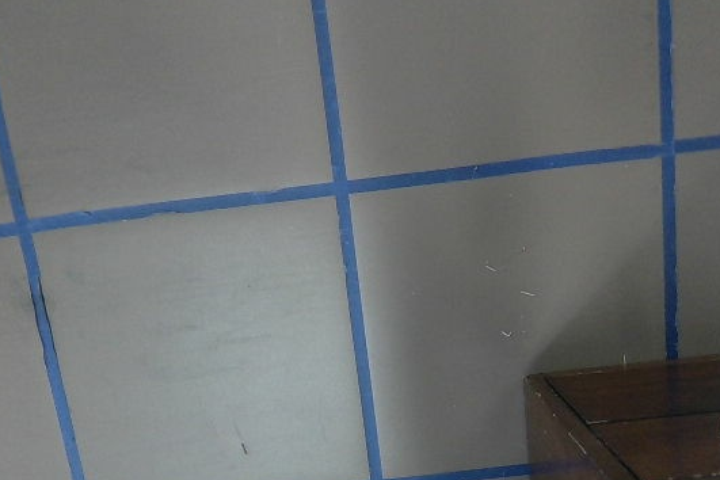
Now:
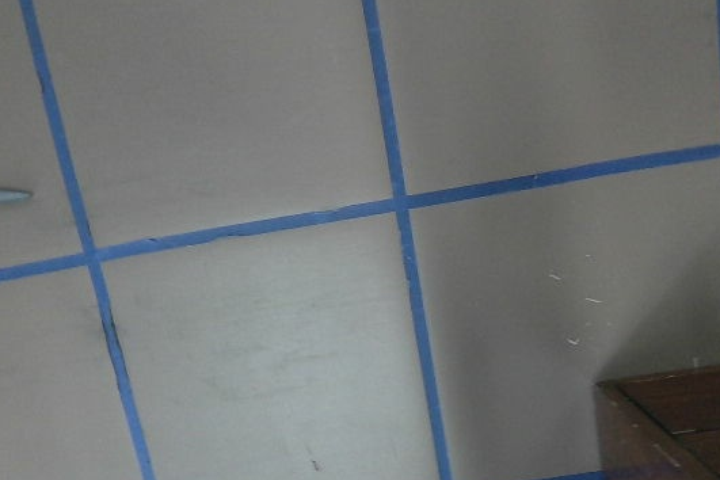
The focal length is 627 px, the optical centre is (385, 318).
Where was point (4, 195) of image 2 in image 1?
out of view
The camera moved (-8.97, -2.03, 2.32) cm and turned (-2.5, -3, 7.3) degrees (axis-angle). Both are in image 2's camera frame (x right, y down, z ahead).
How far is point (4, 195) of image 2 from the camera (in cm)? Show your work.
In image 1: out of view, so can't triangulate
Depth ~ 46.1 cm
